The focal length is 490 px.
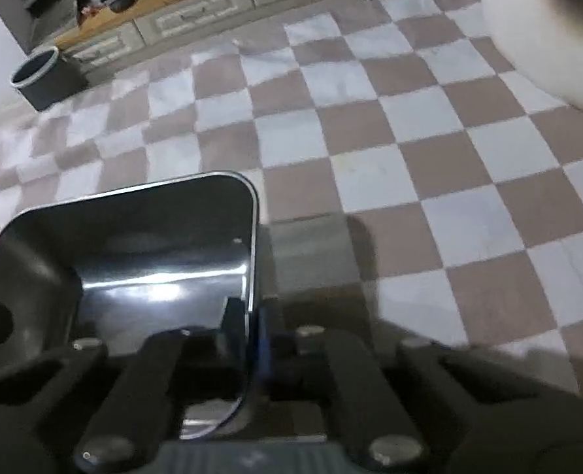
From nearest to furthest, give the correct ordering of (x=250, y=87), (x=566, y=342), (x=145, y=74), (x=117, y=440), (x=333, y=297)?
1. (x=117, y=440)
2. (x=566, y=342)
3. (x=333, y=297)
4. (x=250, y=87)
5. (x=145, y=74)

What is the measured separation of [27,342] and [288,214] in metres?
0.140

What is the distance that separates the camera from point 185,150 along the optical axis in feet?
0.967

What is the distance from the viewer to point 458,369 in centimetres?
7.9

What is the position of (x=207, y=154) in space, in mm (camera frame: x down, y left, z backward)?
(-49, 50, -287)

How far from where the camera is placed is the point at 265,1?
1698 mm

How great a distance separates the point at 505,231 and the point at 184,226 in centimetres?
14.1

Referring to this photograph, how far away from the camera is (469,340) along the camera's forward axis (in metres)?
0.185

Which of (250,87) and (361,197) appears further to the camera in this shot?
(250,87)

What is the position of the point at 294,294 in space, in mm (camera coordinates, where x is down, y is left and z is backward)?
(26, -1, -219)

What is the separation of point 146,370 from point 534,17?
24.3 cm

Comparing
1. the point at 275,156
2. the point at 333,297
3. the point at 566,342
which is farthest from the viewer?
the point at 275,156

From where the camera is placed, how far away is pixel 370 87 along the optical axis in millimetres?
281

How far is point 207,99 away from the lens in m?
0.316

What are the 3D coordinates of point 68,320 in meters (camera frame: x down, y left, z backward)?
(0.040, 0.101, -0.203)

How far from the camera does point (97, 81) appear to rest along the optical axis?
1.869m

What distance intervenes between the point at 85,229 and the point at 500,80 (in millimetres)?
238

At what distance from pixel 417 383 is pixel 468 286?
0.132 metres

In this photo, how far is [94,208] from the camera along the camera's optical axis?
0.602 feet

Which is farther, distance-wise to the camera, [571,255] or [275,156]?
[275,156]

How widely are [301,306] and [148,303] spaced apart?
67 millimetres

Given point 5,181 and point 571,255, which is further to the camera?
point 5,181

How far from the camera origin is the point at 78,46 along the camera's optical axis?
5.689 ft
